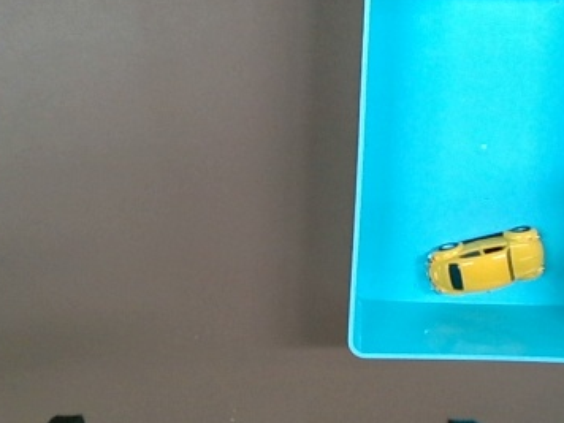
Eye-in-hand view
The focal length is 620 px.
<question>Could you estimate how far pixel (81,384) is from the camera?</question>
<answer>Depth: 0.627 meters.</answer>
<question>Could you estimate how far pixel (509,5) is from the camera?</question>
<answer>Depth: 0.522 meters.</answer>
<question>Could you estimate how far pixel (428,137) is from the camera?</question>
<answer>Depth: 0.552 meters.</answer>
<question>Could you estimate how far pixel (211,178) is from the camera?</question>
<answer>Depth: 0.572 meters.</answer>
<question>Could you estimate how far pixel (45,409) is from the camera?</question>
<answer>Depth: 0.635 meters.</answer>
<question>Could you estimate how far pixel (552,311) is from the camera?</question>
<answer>Depth: 0.569 meters.</answer>
